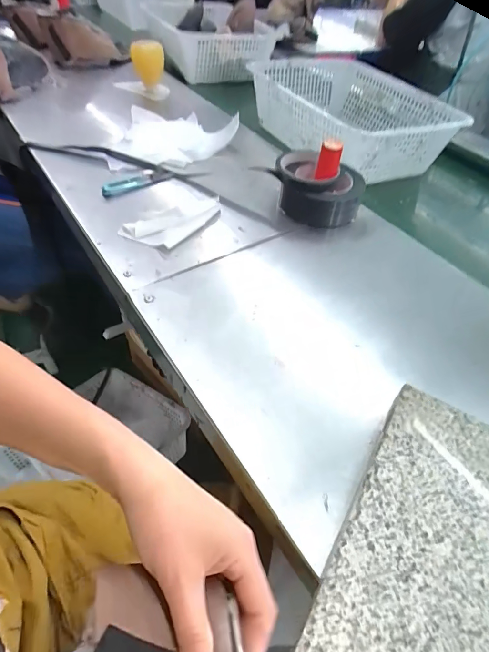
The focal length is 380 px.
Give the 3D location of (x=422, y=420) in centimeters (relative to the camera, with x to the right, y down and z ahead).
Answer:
(16.1, 8.6, 34.6)

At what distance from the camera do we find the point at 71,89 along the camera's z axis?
0.874m

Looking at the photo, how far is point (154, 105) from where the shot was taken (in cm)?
85.5

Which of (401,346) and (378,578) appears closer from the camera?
(378,578)

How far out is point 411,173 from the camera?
757 mm

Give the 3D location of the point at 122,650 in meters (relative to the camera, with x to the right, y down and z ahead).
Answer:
(-0.067, 0.179, 0.211)

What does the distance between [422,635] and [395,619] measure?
0.058 feet

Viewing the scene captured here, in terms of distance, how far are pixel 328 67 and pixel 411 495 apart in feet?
3.119

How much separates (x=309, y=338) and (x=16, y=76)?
2.687 ft

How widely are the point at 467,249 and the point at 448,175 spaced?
0.575 feet

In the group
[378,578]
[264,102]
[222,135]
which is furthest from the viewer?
[264,102]

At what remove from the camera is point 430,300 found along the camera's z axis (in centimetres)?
49.3

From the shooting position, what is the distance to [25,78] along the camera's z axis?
0.775 meters

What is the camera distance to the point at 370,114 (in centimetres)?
91.5

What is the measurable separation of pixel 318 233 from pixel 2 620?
1.727 feet

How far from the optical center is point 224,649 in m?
0.210

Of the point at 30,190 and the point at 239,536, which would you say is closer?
the point at 239,536

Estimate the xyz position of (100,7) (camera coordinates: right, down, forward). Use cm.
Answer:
(-55.8, -123.6, 148.6)

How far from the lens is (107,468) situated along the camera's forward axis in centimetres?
22.6

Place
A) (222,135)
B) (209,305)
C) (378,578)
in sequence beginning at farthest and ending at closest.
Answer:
(222,135), (209,305), (378,578)

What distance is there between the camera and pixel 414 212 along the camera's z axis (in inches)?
34.10

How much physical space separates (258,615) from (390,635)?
3.75 inches

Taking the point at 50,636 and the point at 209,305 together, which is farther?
the point at 209,305
